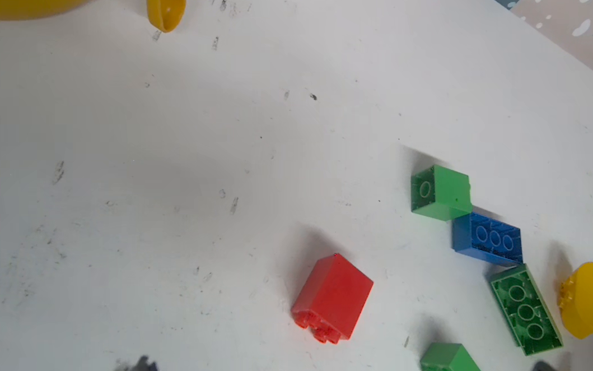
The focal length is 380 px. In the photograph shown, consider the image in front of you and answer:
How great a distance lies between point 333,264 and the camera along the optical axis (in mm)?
240

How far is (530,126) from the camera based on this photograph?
1.376ft

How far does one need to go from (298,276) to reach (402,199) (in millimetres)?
114

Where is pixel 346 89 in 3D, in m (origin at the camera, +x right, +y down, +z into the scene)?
(0.045, -0.079, 0.325)

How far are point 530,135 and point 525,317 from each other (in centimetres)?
20.9

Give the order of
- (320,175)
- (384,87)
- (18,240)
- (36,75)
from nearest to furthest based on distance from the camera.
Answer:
(18,240), (36,75), (320,175), (384,87)

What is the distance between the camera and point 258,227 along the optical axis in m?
0.262

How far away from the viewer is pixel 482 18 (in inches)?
17.49

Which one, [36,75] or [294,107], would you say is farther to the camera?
[294,107]

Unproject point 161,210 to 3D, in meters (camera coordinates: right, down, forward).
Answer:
(-0.080, 0.014, 0.242)

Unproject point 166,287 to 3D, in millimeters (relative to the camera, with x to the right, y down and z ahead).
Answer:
(-73, 55, 231)

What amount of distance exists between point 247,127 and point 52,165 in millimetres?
117

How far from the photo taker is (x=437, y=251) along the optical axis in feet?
1.027

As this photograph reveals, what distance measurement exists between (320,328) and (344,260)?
0.042 meters

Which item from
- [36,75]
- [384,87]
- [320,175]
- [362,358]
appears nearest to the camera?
[36,75]

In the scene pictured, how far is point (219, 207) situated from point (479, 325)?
23.3cm

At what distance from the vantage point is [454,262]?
1.042 ft

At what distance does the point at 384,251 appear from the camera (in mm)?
294

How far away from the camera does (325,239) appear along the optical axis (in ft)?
0.911

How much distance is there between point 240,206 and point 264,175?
0.028 m

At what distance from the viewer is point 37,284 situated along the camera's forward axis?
8.29 inches

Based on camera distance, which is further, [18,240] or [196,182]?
[196,182]

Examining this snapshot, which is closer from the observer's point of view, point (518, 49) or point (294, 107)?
point (294, 107)
